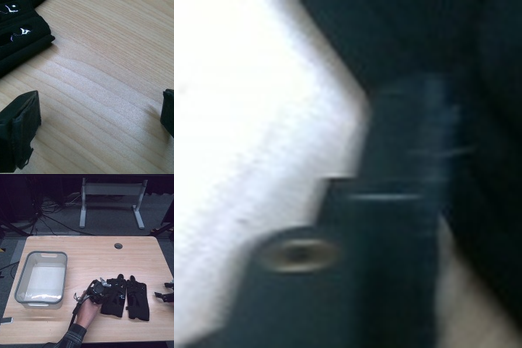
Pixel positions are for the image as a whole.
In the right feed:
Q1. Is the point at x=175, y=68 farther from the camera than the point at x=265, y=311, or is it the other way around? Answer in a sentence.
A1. Of the point at x=175, y=68 and the point at x=265, y=311, the one sitting further away is the point at x=175, y=68.

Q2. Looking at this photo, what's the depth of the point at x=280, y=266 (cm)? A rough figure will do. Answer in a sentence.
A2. The camera's distance to the point at x=280, y=266 comes out to 7 centimetres.

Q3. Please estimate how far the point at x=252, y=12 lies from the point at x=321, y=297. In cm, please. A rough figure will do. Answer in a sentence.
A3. Going straight from the point at x=252, y=12 to the point at x=321, y=297 covers 8 centimetres.

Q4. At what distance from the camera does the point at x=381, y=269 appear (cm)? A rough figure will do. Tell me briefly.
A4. The scene depth at the point at x=381, y=269 is 8 centimetres.

